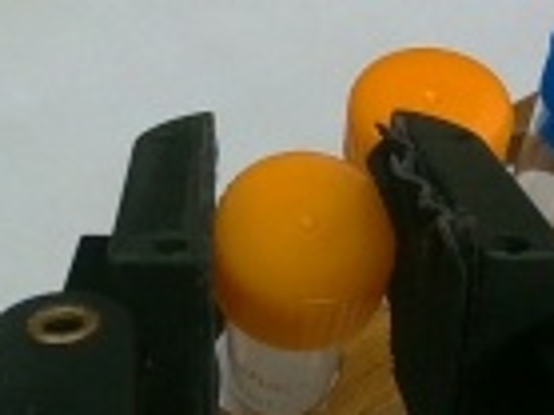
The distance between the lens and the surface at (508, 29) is 0.321 meters.
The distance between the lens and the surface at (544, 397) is 0.076 meters.
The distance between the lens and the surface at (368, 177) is 0.094 meters.
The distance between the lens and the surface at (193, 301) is 0.075 meters.
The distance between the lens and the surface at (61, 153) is 0.277 meters.
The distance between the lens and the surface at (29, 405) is 0.061 meters.
